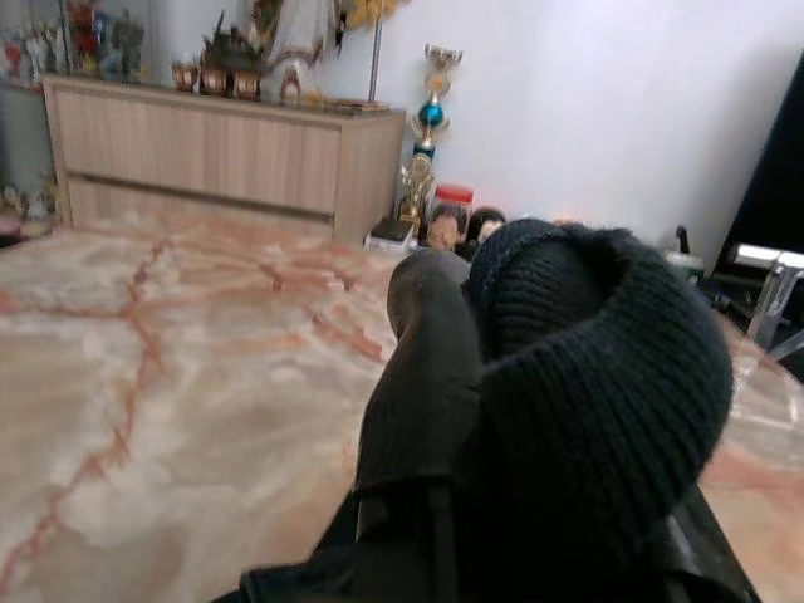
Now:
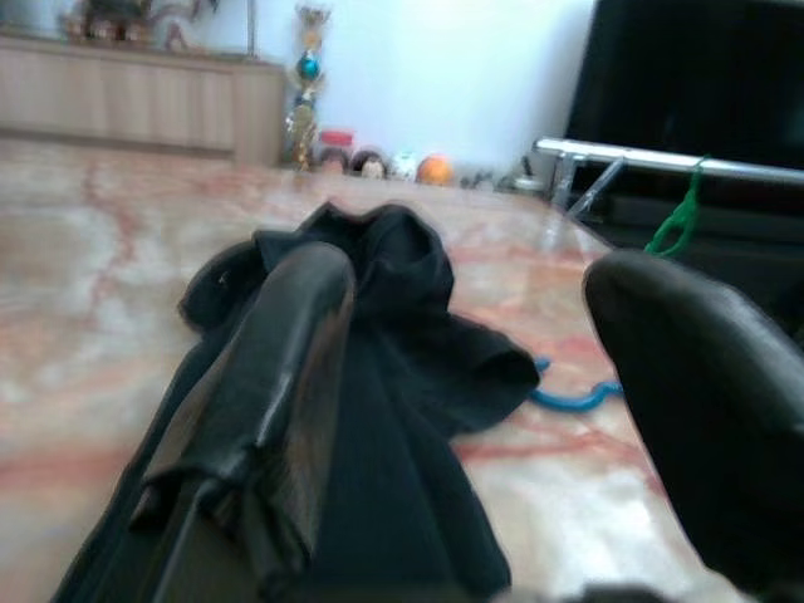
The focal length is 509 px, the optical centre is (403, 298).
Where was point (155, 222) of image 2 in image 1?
[189, 360]
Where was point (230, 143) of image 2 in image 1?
[330, 206]
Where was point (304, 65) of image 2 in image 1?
[427, 112]
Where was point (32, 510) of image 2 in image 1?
out of view
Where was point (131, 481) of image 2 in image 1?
out of view
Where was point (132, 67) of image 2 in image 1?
[235, 119]
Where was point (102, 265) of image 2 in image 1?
[61, 479]
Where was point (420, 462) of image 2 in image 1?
out of view
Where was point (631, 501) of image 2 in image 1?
out of view
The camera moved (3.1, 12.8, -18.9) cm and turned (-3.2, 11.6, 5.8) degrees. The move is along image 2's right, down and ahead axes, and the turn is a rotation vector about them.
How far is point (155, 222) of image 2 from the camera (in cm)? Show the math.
In image 1: (189, 360)
Lens distortion: small
With the camera's turn undone = (189, 360) rotated by (3.2, -11.6, -5.8) degrees = (64, 366)
Parallax in y = 366 - 222 = 144 px
Pixels from centre = 366 - 298 = 68 px
Depth = (focal length * move down - pixels from centre * move ahead) / parallax = (509 * 12.8 - 68 * (-18.9)) / 144 = (6515.2 - (-1285.2)) / 144 = 7800.4 / 144 = 54.2 cm
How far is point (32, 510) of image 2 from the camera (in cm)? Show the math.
In image 1: out of view, so can't triangulate
Depth: about 19.8 cm
